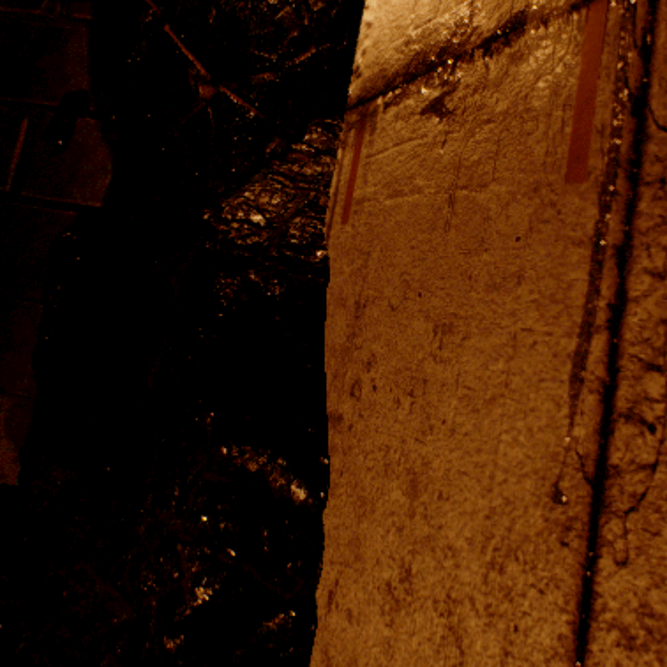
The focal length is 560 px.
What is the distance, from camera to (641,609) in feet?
1.98

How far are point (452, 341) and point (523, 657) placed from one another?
1.37 ft

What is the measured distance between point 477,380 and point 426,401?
0.13 metres

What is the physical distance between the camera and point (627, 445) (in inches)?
24.8

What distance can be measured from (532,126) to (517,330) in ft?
1.02

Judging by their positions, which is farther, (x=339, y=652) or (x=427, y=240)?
(x=339, y=652)

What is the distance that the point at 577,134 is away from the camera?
0.73 meters

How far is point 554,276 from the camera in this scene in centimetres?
74

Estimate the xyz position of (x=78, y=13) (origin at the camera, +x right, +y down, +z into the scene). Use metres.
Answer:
(-1.11, -1.40, 2.35)

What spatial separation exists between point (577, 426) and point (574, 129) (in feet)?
1.30

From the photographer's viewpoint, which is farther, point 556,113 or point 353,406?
point 353,406

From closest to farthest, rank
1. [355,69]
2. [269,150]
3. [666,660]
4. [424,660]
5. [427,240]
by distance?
[666,660] < [424,660] < [427,240] < [355,69] < [269,150]

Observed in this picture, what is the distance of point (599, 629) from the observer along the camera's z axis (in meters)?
0.64

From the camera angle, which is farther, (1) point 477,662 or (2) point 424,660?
(2) point 424,660

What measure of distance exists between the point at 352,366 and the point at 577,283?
1.84 feet

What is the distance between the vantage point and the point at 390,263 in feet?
3.62

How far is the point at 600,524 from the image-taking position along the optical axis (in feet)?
2.14

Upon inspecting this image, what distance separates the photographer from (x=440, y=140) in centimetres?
101

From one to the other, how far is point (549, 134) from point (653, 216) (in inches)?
8.8

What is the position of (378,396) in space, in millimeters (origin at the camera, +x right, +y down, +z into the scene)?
(88, 110, 1080)

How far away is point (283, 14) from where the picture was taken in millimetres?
1821

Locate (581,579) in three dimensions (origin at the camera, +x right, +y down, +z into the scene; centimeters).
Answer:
(28, 27, 67)

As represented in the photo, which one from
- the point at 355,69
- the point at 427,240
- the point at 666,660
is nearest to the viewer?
the point at 666,660
